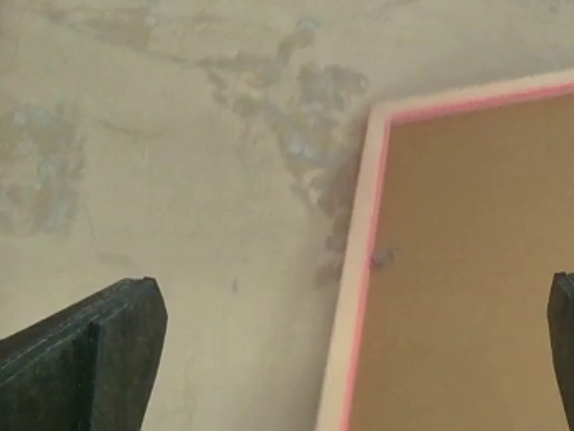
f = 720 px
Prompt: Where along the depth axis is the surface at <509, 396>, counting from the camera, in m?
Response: 0.358 m

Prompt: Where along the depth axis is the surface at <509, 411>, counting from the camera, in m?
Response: 0.353 m

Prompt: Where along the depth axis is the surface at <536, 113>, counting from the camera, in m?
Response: 0.456 m

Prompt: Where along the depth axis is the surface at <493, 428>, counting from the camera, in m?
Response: 0.352 m

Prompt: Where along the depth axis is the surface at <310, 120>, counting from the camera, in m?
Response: 0.500 m

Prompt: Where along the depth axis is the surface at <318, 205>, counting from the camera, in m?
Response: 0.478 m

